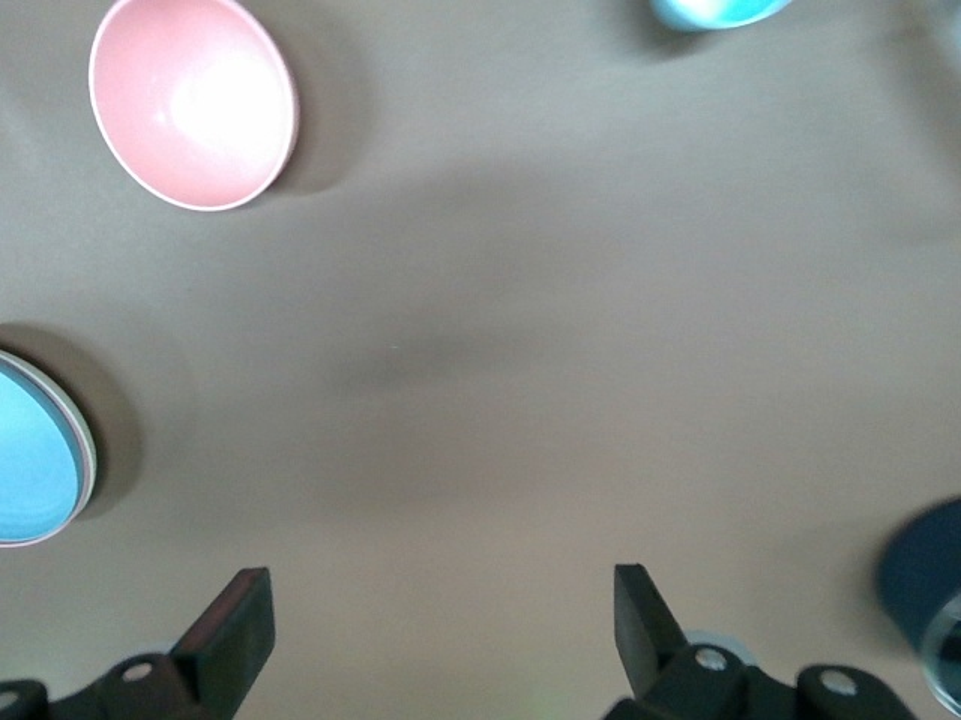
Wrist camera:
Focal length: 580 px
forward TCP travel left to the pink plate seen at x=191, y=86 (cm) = 28.3
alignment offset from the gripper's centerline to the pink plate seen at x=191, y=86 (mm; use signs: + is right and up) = [-198, 229]
